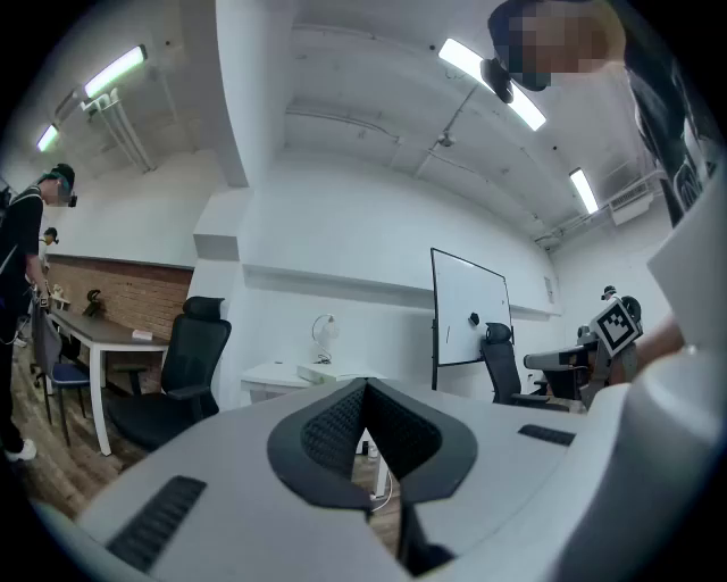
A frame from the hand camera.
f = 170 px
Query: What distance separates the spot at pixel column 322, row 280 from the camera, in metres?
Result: 1.50 m.
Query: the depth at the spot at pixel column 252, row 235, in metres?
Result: 1.29 m.
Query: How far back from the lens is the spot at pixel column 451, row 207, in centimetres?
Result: 215 cm.
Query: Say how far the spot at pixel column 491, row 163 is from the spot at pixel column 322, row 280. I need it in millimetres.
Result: 2602 mm.
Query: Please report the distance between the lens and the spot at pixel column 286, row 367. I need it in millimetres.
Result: 1054 mm.
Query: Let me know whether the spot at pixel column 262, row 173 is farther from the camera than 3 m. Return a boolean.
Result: False
